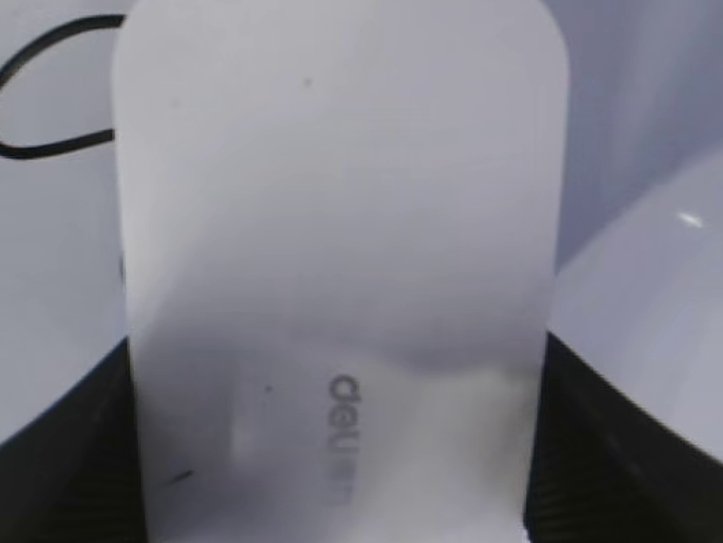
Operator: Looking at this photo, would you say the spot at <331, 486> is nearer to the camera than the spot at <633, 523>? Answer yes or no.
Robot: No.
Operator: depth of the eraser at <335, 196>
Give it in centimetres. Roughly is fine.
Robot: 9 cm.
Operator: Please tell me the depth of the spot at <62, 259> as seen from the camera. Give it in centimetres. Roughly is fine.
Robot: 14 cm.
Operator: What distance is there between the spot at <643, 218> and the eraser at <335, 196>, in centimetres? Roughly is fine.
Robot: 8 cm.
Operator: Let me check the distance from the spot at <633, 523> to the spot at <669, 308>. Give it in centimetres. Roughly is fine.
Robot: 9 cm.
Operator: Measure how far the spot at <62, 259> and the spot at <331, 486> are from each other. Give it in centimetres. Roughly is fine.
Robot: 7 cm.
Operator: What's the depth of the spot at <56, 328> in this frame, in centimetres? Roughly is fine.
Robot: 14 cm.
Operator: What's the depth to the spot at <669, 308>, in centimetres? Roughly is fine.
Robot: 15 cm.
